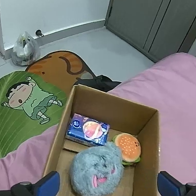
Prompt: How far away from the viewer does the fluffy grey plush seen at (95, 170) sit?
Response: 25.4 centimeters

Prompt: Estimate the distance between the camera and the green leaf rug seen at (8, 117).
Response: 85.8 centimeters

Prompt: I'd like the distance from the camera to the orange cat rug seen at (60, 66).
Response: 116.4 centimeters

